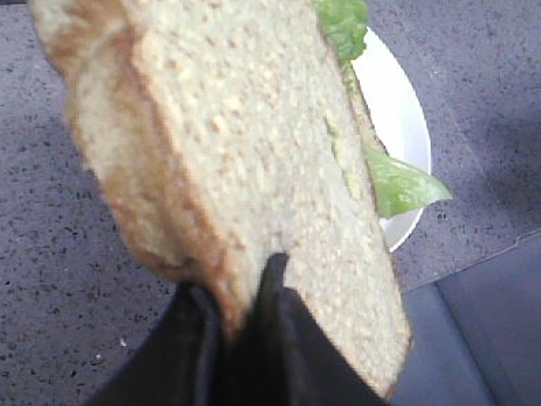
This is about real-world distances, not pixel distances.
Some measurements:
distance from the spot at pixel (220,33) to the spot at pixel (145,6) ... 2.1 cm
the spot at pixel (145,6) depth estimate ... 10.6 cm
viewer distance to the spot at pixel (78,296) ... 28.2 cm
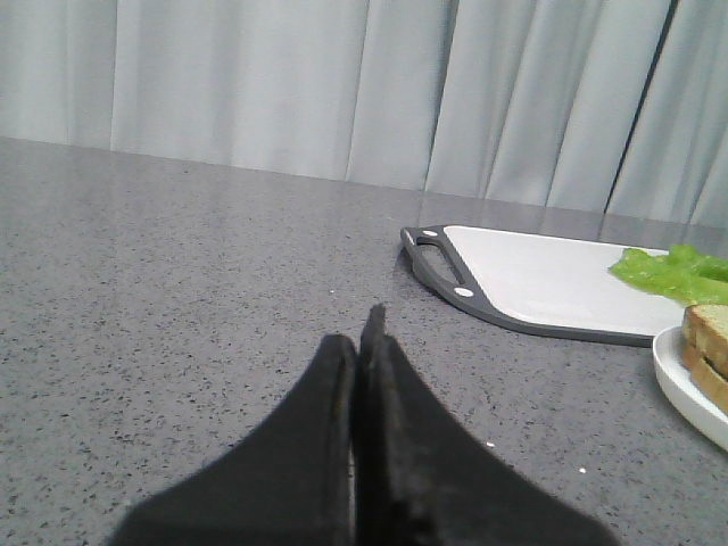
distance from the spot at pixel (221,474) to the spot at pixel (130,455) ... 19.7 cm
the spot at pixel (38,381) depth estimate ... 27.3 cm
viewer distance to the spot at pixel (201,487) ... 6.2 cm
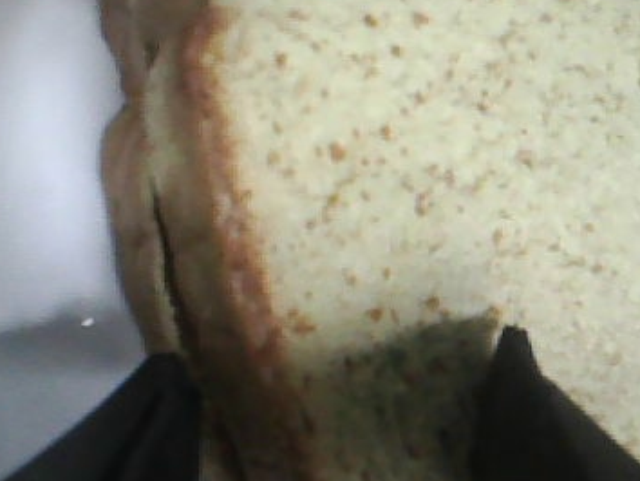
distance from the spot at pixel (498,348) to the spot at pixel (508,49) ... 4.4 cm
the spot at pixel (84,434) depth estimate ... 9.6 cm
viewer distance to the spot at pixel (366,317) ... 11.7 cm
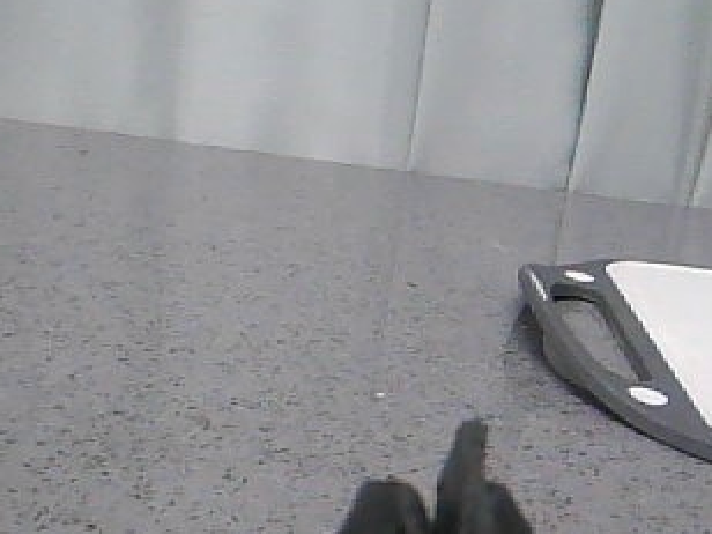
distance from the spot at pixel (283,151) to the spot at pixel (28,523) ... 50.5 cm
the spot at pixel (98,445) depth estimate ... 36.2 cm
viewer distance to the spot at pixel (223,315) ... 48.3 cm
